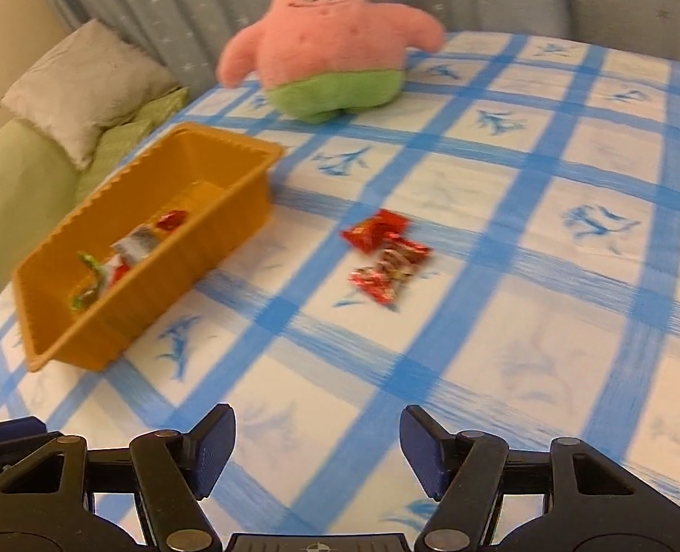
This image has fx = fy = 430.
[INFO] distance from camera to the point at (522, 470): 8 centimeters
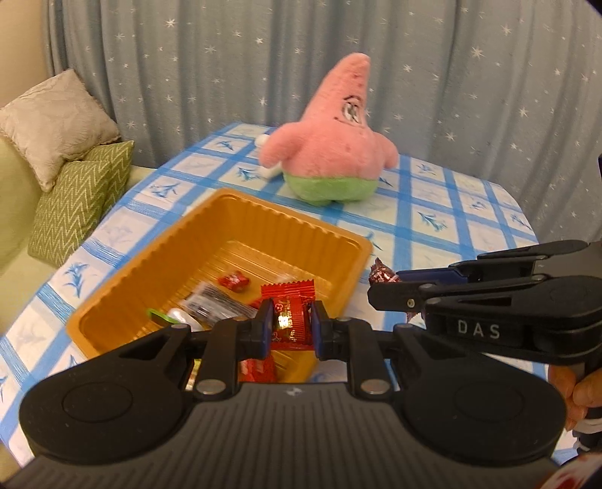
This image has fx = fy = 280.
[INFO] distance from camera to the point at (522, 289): 9 centimeters
